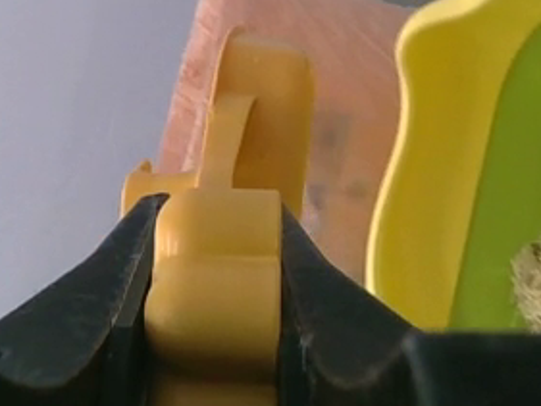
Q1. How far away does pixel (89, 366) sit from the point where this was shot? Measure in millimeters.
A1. around 72 millimeters

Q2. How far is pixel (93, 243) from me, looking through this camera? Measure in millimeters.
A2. around 924 millimeters

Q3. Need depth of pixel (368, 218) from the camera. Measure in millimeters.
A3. around 454 millimeters

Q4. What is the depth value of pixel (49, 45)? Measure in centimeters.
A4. around 91.5 centimeters

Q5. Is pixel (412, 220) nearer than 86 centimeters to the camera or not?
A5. yep

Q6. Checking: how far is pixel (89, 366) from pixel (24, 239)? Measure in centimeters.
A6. around 87.9 centimeters

